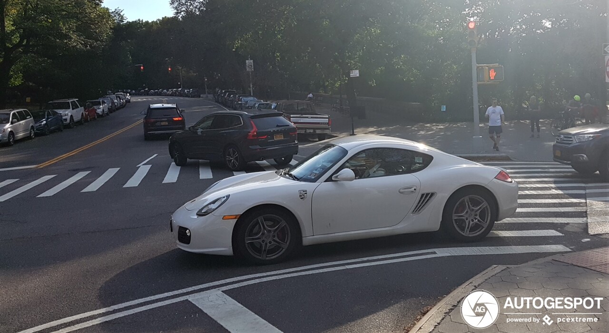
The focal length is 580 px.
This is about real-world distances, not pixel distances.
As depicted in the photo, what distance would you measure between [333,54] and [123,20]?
36.3m

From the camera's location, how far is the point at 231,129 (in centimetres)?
1642

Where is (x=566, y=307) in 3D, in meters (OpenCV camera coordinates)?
(2.27, 1.22, 5.01)

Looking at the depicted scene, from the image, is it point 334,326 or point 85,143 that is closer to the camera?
point 334,326

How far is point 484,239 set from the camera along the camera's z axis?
7777mm

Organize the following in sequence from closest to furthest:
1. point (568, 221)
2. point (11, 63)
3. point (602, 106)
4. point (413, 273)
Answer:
point (413, 273), point (568, 221), point (602, 106), point (11, 63)

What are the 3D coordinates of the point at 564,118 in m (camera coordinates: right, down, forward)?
(11.02, -2.04, 24.58)

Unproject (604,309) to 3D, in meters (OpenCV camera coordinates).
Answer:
(2.55, 1.22, 4.92)

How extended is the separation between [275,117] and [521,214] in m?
8.76

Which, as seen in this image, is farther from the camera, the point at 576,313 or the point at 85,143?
the point at 85,143

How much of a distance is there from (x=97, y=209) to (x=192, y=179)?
3.72 meters

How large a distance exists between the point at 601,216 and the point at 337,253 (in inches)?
176

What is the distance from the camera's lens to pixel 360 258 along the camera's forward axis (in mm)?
7098

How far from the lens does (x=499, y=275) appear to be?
5.95m

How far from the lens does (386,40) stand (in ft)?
109

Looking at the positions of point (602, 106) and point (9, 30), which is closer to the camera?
point (602, 106)

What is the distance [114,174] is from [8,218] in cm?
605

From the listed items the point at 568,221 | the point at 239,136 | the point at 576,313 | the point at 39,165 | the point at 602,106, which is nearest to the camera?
the point at 576,313

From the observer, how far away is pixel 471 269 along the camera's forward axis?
6.55 m

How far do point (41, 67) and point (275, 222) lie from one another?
44793mm

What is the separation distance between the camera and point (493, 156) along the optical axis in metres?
17.5

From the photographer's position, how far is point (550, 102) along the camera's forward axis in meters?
32.7

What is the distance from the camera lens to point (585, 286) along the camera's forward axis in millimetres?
5508
